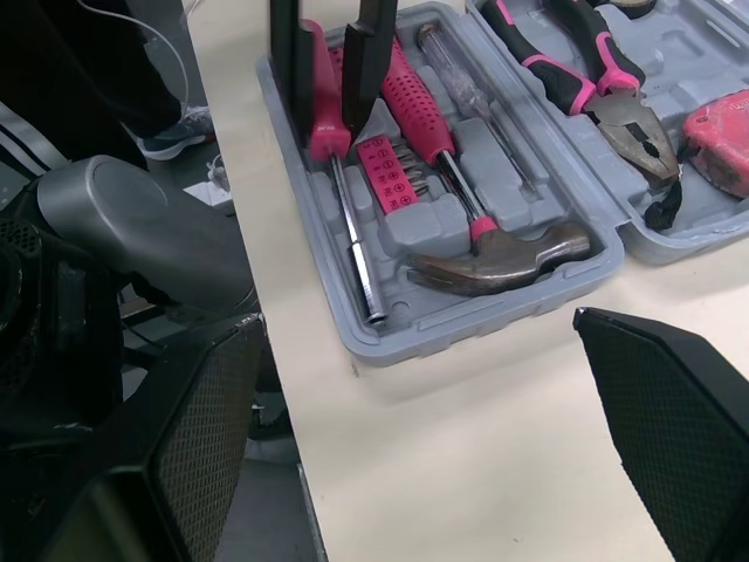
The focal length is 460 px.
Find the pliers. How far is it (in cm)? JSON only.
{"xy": [627, 123], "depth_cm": 21.7}
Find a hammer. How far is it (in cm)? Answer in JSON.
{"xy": [506, 262], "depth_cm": 18.9}
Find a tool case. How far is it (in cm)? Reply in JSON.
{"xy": [691, 46], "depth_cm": 24.5}
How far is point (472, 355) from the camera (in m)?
0.187
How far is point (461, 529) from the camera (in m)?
0.157
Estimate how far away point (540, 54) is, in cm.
24.6
